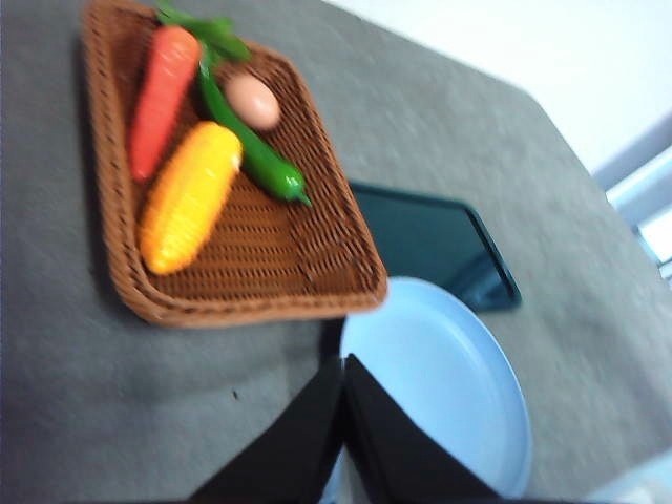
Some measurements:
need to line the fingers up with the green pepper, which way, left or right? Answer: left
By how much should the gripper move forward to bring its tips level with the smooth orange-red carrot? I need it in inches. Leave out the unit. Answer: 11.1
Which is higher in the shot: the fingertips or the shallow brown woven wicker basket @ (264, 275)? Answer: the shallow brown woven wicker basket @ (264, 275)
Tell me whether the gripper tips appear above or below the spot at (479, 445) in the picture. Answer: above
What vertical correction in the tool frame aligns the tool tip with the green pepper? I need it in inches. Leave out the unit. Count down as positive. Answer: -0.3
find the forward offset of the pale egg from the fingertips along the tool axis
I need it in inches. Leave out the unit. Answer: 13.9
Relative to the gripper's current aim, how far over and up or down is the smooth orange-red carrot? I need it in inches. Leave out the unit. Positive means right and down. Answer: -5.5, -2.4
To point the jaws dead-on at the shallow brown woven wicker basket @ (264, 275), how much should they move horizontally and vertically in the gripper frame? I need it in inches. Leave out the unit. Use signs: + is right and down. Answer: -2.5, 3.0
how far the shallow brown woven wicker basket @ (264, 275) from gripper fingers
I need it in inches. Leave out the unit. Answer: 10.1
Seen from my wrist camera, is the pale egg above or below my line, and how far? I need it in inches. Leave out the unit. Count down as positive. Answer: -1.9
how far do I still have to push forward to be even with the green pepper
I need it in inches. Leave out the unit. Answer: 12.1
